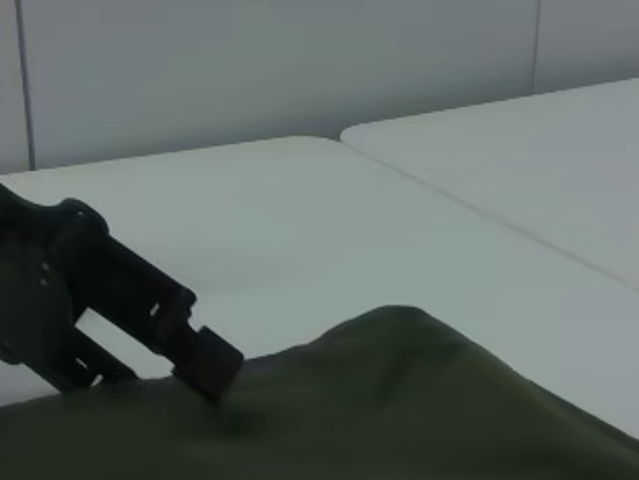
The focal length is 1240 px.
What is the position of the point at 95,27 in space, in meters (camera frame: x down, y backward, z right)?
(-0.133, -0.779, -0.140)

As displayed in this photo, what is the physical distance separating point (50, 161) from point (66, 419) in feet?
1.191

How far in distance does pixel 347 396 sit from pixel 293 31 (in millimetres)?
422

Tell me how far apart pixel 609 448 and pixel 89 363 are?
197 millimetres

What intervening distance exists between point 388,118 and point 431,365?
0.422 m

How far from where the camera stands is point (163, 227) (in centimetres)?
68.5

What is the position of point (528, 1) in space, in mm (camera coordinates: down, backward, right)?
(-176, -934, 153)

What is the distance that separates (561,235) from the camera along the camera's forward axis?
67.4 cm

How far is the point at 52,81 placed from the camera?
0.777 m

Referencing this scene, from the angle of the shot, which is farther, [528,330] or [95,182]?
[95,182]

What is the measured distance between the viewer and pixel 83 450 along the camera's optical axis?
43.6 cm

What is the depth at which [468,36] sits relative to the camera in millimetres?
920

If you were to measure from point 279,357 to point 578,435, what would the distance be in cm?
12.1

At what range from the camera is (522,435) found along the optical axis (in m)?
0.463

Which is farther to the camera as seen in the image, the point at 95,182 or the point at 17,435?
the point at 95,182

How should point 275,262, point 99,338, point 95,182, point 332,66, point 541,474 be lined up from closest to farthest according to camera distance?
1. point 541,474
2. point 99,338
3. point 275,262
4. point 95,182
5. point 332,66

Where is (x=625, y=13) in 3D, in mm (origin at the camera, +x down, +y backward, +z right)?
(-174, -981, 234)

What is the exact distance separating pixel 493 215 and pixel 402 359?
205mm

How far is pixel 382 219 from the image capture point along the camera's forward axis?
69.9cm

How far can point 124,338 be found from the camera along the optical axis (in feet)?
1.810

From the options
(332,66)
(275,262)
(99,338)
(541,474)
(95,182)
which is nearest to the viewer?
(541,474)

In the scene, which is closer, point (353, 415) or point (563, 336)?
point (353, 415)

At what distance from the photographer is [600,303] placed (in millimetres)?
588
